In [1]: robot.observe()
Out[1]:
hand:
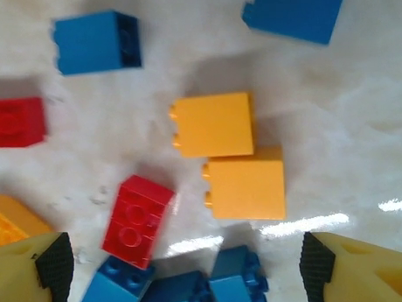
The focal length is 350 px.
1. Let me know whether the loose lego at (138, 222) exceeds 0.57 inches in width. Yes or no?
yes
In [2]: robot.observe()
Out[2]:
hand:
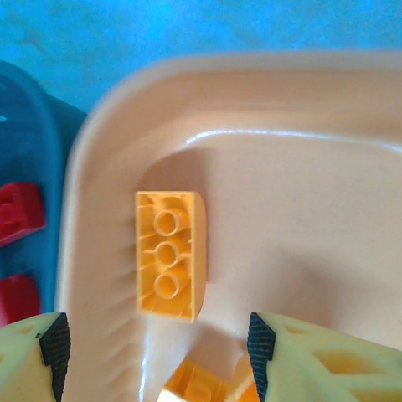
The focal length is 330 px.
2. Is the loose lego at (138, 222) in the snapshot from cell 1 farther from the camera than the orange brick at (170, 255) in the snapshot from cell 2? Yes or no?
yes
